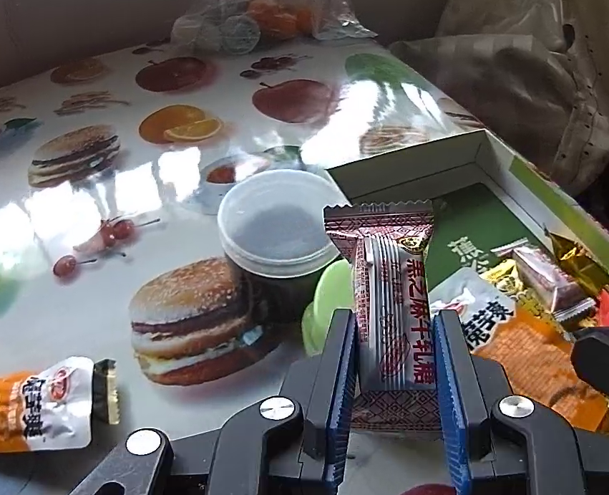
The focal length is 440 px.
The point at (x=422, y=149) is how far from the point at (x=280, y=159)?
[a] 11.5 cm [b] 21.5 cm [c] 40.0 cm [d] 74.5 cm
a

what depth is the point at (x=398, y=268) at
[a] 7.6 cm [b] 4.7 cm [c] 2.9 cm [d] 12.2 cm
d

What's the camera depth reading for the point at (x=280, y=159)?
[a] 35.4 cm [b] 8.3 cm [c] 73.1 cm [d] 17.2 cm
a

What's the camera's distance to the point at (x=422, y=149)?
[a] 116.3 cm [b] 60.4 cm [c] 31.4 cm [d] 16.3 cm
c

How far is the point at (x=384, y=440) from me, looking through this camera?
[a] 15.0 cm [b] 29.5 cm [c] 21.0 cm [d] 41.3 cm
c

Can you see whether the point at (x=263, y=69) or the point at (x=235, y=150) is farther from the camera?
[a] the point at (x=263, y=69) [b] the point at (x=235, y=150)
a

